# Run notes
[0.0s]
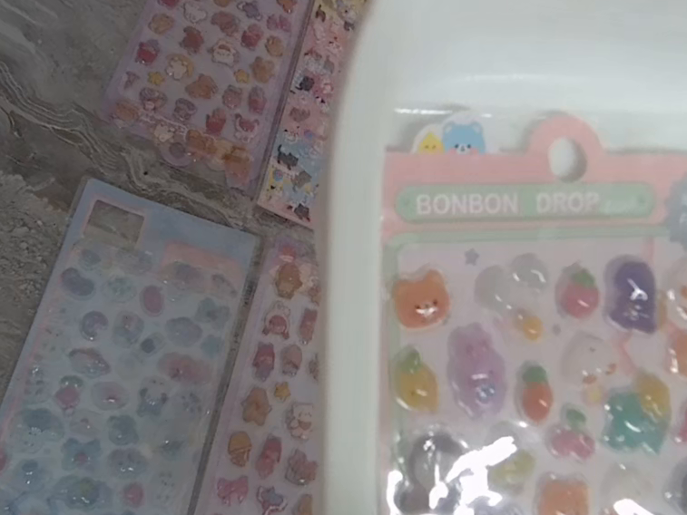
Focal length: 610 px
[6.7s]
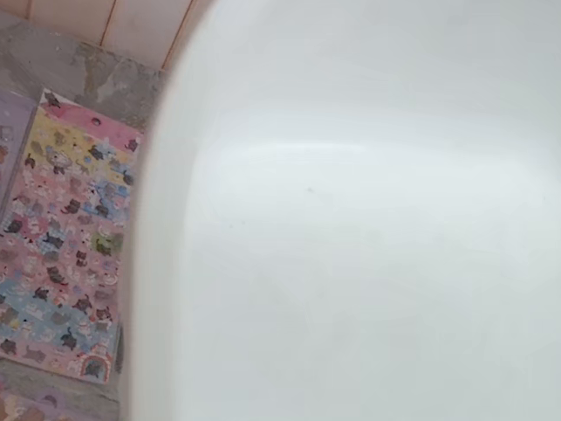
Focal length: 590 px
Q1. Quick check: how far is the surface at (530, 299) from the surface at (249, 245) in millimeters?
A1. 70

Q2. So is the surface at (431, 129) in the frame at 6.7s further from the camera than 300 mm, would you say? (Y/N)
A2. N

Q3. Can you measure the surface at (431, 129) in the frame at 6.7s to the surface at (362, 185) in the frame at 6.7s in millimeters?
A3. 18

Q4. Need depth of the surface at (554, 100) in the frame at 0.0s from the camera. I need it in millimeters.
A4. 129

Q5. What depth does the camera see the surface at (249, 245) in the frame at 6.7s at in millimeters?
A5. 124

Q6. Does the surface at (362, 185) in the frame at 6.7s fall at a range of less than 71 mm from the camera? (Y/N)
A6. N

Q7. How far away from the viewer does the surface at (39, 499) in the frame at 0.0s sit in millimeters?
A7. 274

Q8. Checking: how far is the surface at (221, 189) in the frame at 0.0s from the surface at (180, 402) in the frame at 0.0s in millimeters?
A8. 112

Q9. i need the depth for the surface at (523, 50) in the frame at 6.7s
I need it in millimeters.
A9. 118

